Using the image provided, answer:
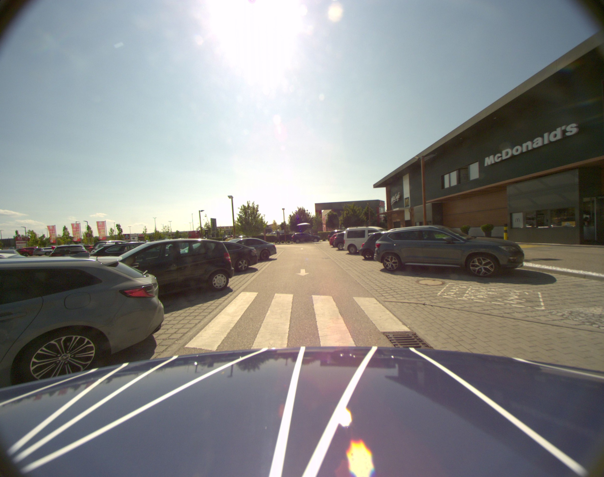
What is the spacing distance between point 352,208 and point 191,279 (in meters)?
37.3

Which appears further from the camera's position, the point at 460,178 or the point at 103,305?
the point at 460,178

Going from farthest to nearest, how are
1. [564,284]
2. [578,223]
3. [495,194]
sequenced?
[495,194] > [578,223] > [564,284]

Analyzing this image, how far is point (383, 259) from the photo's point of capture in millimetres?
8215

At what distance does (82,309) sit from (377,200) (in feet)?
272

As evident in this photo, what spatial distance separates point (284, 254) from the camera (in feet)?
58.5

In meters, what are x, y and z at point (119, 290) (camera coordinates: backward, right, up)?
(-2.78, -2.41, -0.65)

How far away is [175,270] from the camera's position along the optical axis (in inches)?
212

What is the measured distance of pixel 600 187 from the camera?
1041cm

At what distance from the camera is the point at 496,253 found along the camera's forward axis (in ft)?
19.1

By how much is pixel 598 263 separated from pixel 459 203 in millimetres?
13706

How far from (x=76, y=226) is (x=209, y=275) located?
207 feet

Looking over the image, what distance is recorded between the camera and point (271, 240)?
4105 cm

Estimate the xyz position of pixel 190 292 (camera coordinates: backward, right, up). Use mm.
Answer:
(-5704, -3041, -1391)

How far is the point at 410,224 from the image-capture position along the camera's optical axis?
28886mm

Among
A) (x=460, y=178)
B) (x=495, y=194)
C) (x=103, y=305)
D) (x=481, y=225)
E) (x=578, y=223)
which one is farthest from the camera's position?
(x=460, y=178)

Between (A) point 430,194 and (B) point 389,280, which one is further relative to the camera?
(A) point 430,194

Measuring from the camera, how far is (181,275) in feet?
17.9

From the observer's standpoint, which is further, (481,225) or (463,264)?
(481,225)

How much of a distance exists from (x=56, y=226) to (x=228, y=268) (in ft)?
228

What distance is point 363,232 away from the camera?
46.7 ft

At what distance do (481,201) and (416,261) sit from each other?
15.4 meters

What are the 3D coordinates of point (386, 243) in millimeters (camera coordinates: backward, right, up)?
(-8137, 3189, -89)
